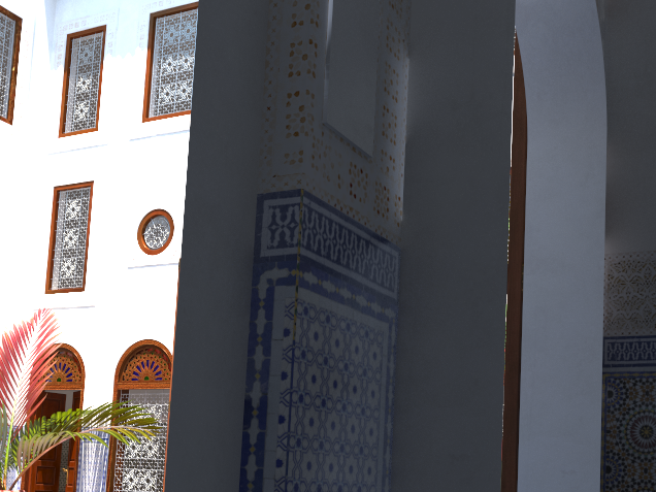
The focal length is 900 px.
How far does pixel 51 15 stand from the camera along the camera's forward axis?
8.76m

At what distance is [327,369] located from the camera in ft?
4.04

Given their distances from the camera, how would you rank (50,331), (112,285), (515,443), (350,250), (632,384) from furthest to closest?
(112,285), (50,331), (632,384), (515,443), (350,250)

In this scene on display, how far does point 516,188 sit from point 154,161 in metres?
5.76

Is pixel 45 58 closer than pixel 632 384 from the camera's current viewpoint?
No

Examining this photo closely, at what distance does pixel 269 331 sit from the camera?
118 cm

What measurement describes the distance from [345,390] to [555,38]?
1132 millimetres

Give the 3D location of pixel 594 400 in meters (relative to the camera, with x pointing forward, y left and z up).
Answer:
(1.88, -0.57, -0.33)

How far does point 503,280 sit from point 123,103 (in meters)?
7.15

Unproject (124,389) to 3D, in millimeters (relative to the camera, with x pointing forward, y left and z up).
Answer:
(7362, 1662, -1168)

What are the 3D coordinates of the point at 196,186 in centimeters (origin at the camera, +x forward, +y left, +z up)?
(113, 16, 7)

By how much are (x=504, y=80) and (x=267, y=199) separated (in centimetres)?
46

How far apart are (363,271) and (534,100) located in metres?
0.95

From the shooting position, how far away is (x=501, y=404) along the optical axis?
4.32ft

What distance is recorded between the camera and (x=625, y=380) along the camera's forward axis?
265 cm

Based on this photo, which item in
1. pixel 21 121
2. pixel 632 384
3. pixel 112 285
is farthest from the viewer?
pixel 21 121

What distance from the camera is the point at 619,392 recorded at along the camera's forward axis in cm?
265

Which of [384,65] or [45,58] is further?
[45,58]

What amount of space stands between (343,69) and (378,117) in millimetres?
125

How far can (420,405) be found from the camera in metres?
1.38

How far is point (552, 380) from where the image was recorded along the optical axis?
1.94 m

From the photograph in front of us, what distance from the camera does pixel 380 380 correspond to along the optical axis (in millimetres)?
1369
